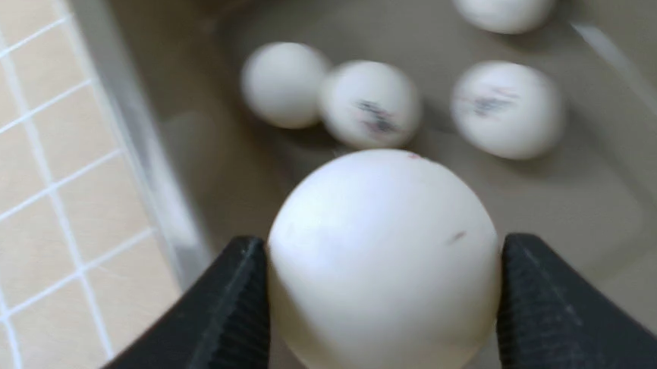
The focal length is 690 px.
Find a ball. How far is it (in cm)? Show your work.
Pixel: (385, 261)
Opposite edges: (269, 259), (498, 259)
Span in the image = 498 - 269 = 229 px
True span ≈ 3.6 cm
Distance from the camera = focal length × true span / span in the image = 690 × 3.6 / 229 = 10.8 cm
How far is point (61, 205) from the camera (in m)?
0.330
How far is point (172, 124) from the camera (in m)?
0.245
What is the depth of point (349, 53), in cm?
33.6
